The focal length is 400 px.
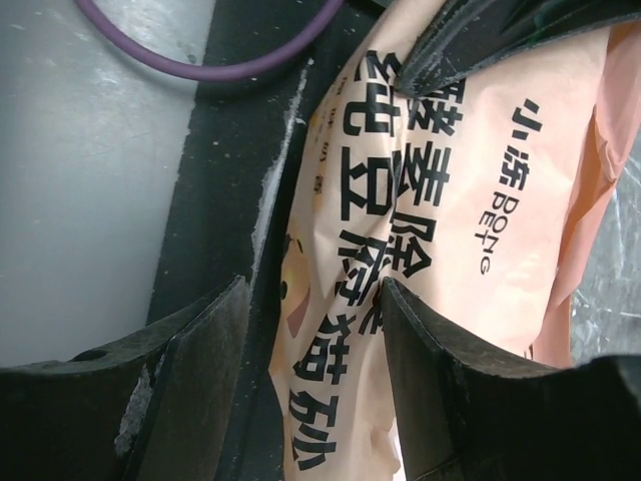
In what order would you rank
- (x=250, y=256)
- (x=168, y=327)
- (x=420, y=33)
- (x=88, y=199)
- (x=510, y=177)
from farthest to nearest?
(x=250, y=256), (x=88, y=199), (x=510, y=177), (x=420, y=33), (x=168, y=327)

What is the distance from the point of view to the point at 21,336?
0.196m

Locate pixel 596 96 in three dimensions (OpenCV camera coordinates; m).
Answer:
(0.105, -0.055, 0.152)

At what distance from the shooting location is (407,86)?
130mm

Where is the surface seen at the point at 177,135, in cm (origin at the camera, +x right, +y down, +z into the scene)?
(-8.1, -5.5, 21.2)

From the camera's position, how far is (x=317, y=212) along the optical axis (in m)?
0.145

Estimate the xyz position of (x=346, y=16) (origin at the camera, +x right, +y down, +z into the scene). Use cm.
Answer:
(1.1, -13.6, 24.0)

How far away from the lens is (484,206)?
14.5 cm

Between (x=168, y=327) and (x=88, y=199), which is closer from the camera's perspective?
(x=168, y=327)

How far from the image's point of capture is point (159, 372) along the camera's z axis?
7.3 cm

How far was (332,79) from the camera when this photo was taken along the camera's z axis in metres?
0.244

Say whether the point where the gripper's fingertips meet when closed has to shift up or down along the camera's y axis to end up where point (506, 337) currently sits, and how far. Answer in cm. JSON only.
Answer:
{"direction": "down", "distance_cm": 2.3}

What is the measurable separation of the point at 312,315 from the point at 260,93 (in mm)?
139

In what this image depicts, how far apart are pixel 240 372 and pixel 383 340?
129 mm

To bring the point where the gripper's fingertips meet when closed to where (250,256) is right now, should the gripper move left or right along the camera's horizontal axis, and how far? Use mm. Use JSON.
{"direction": "left", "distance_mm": 41}

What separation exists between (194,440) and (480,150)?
0.125m

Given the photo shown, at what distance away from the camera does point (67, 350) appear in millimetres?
205

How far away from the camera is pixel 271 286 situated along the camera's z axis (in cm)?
24.5

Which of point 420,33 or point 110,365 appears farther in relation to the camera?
point 420,33

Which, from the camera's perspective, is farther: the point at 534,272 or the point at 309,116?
the point at 309,116

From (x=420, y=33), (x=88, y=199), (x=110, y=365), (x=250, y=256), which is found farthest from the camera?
(x=250, y=256)

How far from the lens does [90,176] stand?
199 mm

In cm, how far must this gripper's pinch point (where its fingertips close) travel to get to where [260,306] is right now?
10.4

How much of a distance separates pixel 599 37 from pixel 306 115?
149 mm

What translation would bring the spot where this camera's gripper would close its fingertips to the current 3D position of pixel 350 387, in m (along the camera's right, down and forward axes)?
(0.014, 0.040, 0.004)

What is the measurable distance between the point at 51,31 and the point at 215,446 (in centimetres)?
19.9

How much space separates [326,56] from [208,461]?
0.723 ft
